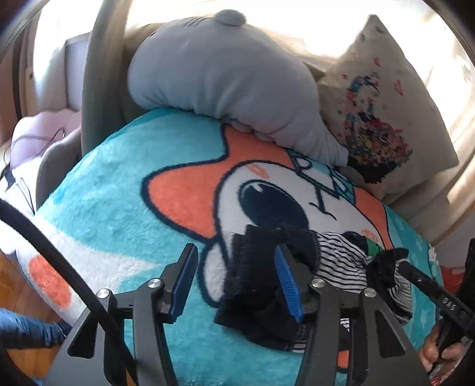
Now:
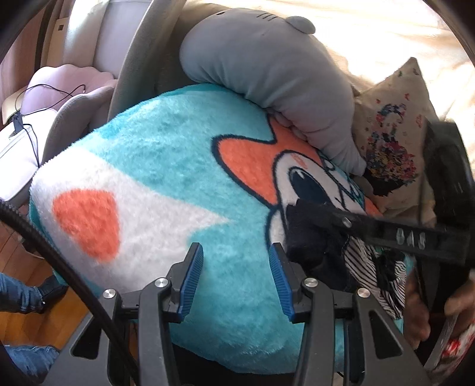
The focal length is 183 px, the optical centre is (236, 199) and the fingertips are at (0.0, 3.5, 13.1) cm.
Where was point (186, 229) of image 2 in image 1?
[116, 278]
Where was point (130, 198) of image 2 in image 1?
[73, 257]
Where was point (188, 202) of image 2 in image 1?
[117, 253]
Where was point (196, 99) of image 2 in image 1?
[134, 135]
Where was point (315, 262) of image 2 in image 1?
[252, 307]
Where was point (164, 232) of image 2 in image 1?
[98, 283]
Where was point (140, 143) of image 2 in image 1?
[78, 204]
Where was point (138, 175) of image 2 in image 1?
[77, 235]
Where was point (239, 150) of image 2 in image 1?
[173, 183]
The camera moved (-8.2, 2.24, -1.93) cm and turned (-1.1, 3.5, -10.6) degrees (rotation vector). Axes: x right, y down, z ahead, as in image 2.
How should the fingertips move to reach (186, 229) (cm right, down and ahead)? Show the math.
Match in image 1: (116, 278)
Lens distortion: too large to triangulate
Estimated depth ≈ 13.3 cm
Right of the camera = (x − centre x) × depth / focal length = (186 − 236) × 13.3 / 183 = -3.6 cm
Down from the camera = (y − centre y) × depth / focal length = (229 − 199) × 13.3 / 183 = 2.2 cm
Offset = (right, down, depth) − fingertips = (-3.6, 2.2, 13.3) − (0.0, 3.5, 13.1) = (-3.6, -1.3, 0.2) cm
Between the fingers? maybe
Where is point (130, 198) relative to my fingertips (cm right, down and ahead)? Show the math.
Match in image 1: (73, 257)
Lens distortion: too large to triangulate
Estimated depth ≈ 12.1 cm
Right of the camera ≈ -7.9 cm
Down from the camera ≈ -0.1 cm
Offset = (right, down, depth) − fingertips = (-7.9, -0.1, 12.1) − (0.0, 3.5, 13.1) = (-7.9, -3.6, -1.0) cm
Between the fingers? no
